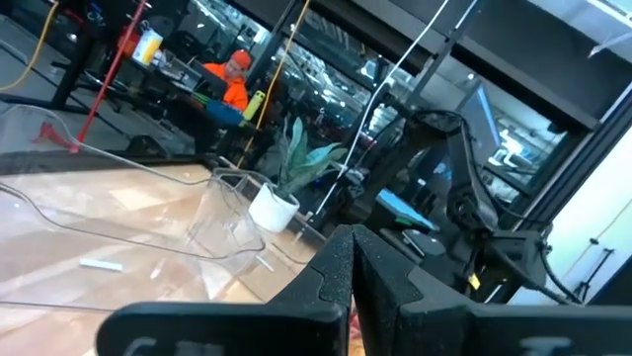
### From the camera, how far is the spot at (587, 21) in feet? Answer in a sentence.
From the viewpoint of this photo, the spot at (587, 21) is 9.8ft away.

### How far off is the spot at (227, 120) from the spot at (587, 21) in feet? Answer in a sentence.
As the crow flies, the spot at (587, 21) to the spot at (227, 120) is 11.3ft.

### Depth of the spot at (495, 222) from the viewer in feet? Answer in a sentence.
The camera is separated from the spot at (495, 222) by 1.6ft.

